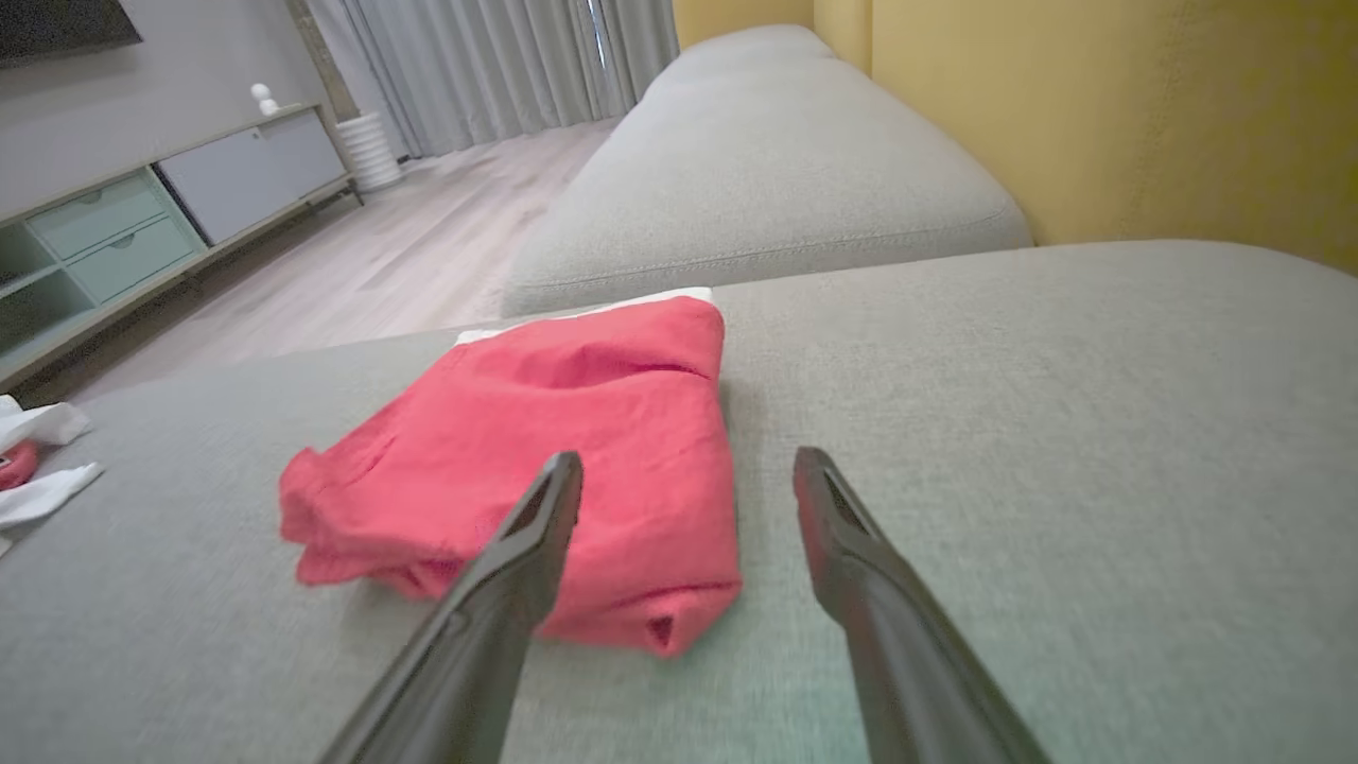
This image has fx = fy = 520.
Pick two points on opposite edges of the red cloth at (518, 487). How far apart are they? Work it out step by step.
Actual span ≈ 15.6 cm
Edge pixels: (281, 504), (732, 472)
Apparent span = √((732 − 281)² + (504 − 472)²) = 452 px
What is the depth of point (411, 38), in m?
3.04
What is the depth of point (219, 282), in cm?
209.4
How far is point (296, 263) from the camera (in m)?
2.07
